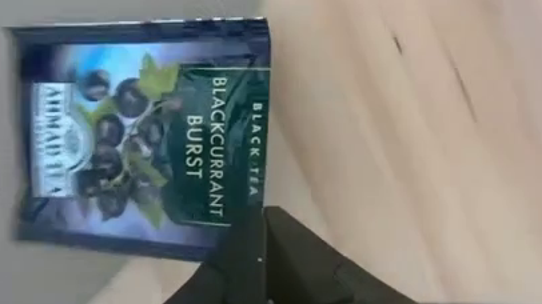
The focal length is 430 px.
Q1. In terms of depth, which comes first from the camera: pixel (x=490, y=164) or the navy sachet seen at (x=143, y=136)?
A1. The navy sachet seen at (x=143, y=136)

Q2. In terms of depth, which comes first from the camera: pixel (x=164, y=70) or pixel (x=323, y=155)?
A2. Pixel (x=164, y=70)

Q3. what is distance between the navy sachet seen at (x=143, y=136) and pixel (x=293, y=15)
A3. 5.6 centimetres

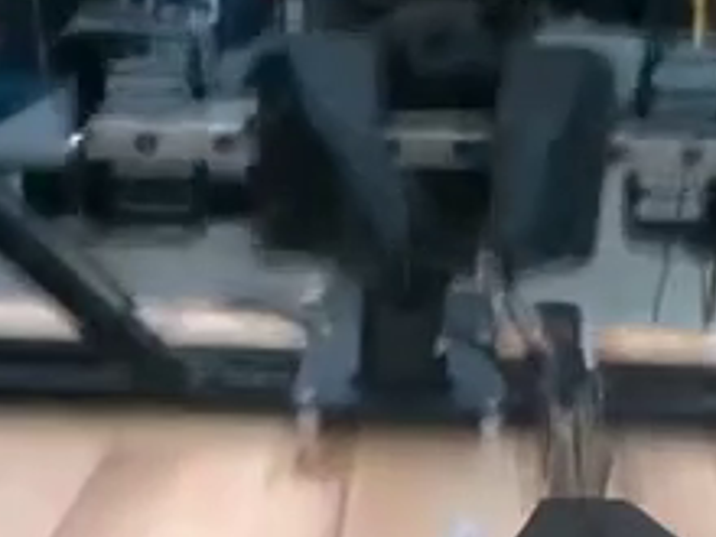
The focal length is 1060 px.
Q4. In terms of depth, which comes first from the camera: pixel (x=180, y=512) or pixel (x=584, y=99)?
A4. Pixel (x=584, y=99)

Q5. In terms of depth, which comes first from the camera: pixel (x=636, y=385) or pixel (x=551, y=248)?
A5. Pixel (x=551, y=248)

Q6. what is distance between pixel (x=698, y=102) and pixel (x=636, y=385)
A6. 40.3 centimetres

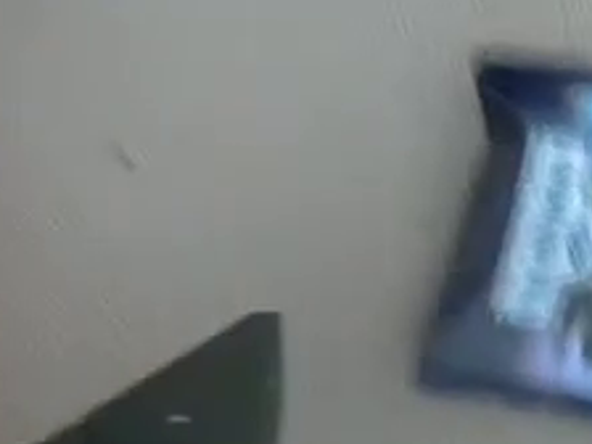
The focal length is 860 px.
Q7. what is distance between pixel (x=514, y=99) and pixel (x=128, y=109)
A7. 7.2 centimetres

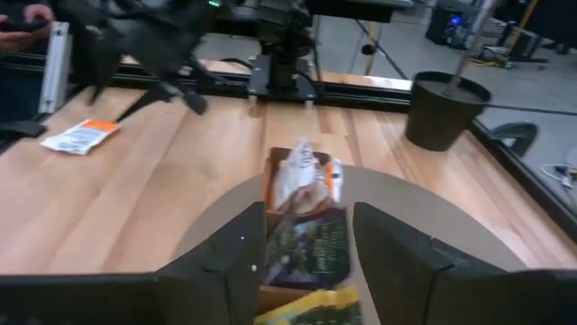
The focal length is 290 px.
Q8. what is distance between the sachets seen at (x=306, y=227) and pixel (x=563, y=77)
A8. 491.8 centimetres

